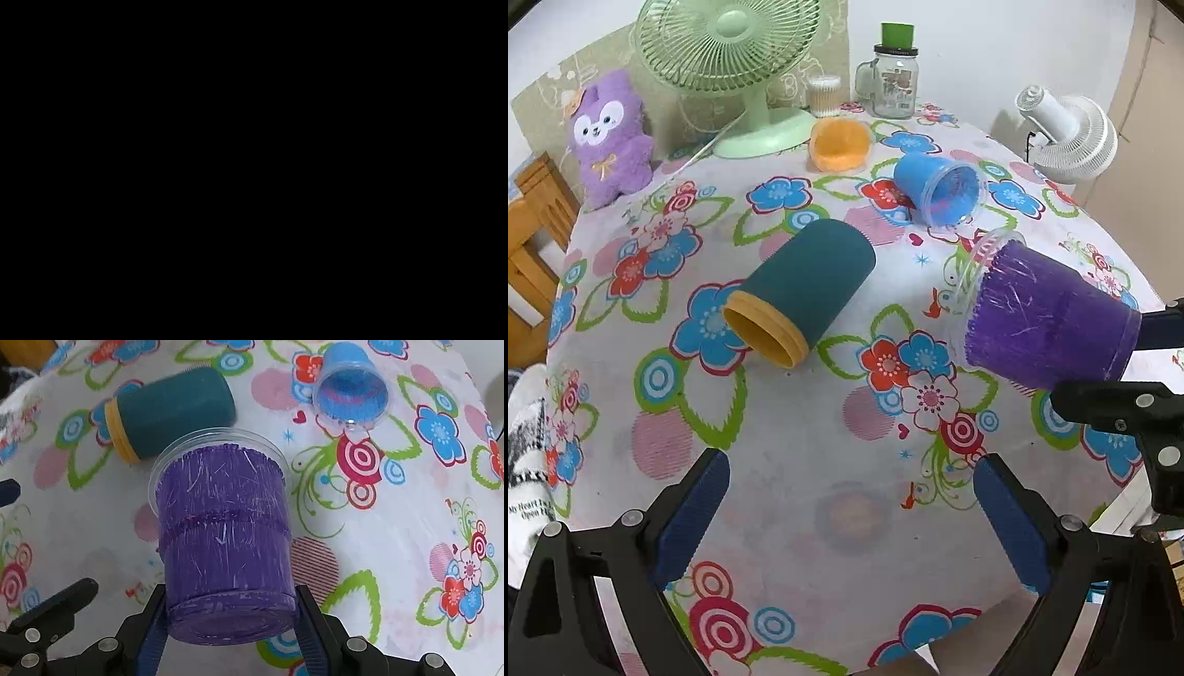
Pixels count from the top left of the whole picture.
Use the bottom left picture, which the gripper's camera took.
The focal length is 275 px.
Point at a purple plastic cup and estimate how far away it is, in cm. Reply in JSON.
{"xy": [223, 538], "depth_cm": 9.7}
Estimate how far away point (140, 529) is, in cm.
23.6
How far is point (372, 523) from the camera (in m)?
0.222
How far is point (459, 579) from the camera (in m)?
0.197
